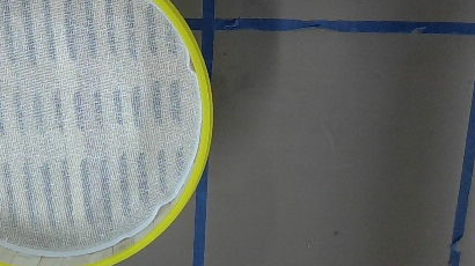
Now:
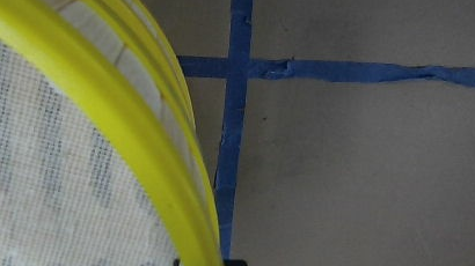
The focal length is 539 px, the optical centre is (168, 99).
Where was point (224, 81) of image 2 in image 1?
[201, 32]
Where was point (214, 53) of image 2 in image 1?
[195, 16]
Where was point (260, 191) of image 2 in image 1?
[225, 98]
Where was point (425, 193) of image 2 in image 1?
[323, 98]
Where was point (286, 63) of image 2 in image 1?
[235, 20]
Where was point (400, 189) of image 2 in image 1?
[308, 95]
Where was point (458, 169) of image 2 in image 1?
[341, 82]
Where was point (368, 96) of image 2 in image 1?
[284, 39]
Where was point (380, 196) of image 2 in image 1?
[296, 100]
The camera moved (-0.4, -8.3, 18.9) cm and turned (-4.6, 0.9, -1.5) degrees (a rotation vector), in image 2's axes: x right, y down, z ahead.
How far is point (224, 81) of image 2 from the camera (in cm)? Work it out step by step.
Same point in image 1: (201, 32)
Lens distortion: small
Without the rotation = (201, 32) rotated by (4.6, -0.9, 1.5) degrees = (195, -12)
Disparity in y = -12 - 81 = -93 px
Pixels from centre = -12 - 99 = -111 px
Depth = (focal length * move down - pixels from centre * move ahead) / disparity = (539 * (-8.3) - (-111) * 18.9) / (-93) = (-4473.7 - (-2097.9)) / (-93) = -2375.8 / (-93) = 25.5 cm
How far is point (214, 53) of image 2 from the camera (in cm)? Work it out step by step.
Same point in image 1: (195, 16)
Lens distortion: small
Without the rotation = (195, 16) rotated by (4.6, -0.9, 1.5) degrees = (190, -28)
Disparity in y = -28 - 53 = -81 px
Pixels from centre = -28 - 99 = -127 px
Depth = (focal length * move down - pixels from centre * move ahead) / disparity = (539 * (-8.3) - (-127) * 18.9) / (-81) = (-4473.7 - (-2400.3)) / (-81) = -2073.4 / (-81) = 25.6 cm
